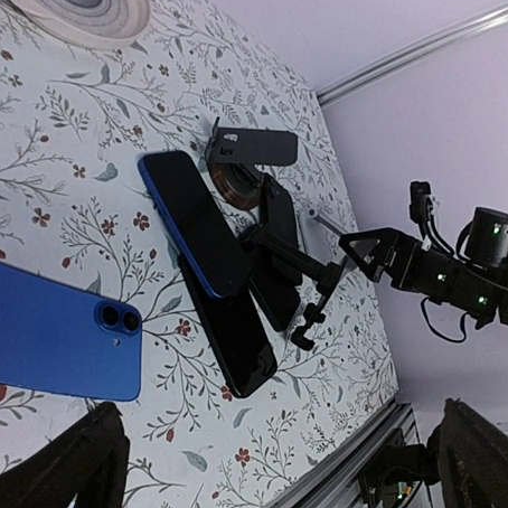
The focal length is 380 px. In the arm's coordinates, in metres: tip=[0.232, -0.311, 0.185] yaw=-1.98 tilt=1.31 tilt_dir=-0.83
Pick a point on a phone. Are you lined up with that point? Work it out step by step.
Phone: at (12, 327)
Spot straight below the gripper: (32, 422)
Error right in the image ~ -0.029 m
Error up in the image ~ 0.050 m
Image right, in the arm's axes = (cos(yaw), sin(yaw)) = (cos(-1.98), sin(-1.98)) = (-0.398, -0.917)
Image up, in the arm's axes = (-sin(yaw), cos(yaw)) = (0.917, -0.398)
Move = error right * image right + error up * image up = -0.029 * (-0.398, -0.917) + 0.050 * (0.917, -0.398) = (0.057, 0.007) m
Goal = tip + move = (0.232, -0.311) + (0.057, 0.007) = (0.289, -0.304) m
Distance to move = sqrt(0.057**2 + 0.007**2) = 0.057 m
Lined up (within 0.02 m)? 0.057 >= 0.02, so no
